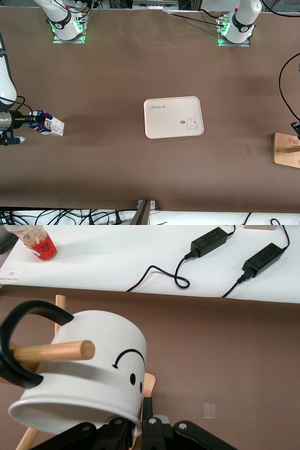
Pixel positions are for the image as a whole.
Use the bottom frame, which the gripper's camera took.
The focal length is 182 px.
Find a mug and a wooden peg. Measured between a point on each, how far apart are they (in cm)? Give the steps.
Mug: at (89, 375), depth ~ 11.6 cm
Wooden peg: at (56, 352), depth ~ 10.3 cm
Offset across the image ~ 2.1 cm
Depth offset = 11.6 - 10.3 = 1.3 cm
Straight-line distance = sqrt(offset across the image**2 + depth offset**2) = sqrt(2.1**2 + 1.3**2) = 2.5 cm
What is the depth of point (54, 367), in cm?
11.8
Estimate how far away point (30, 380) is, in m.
0.109
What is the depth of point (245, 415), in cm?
36.4
